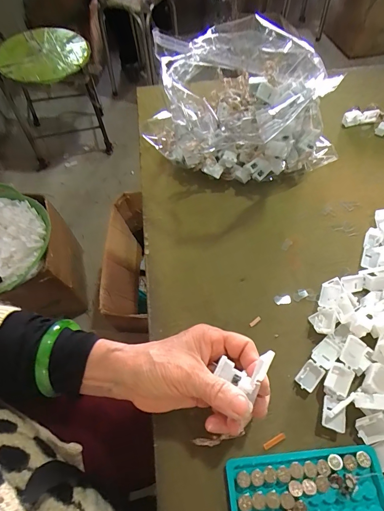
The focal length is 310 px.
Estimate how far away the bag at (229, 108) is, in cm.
41.5
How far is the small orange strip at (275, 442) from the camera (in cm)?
27.9
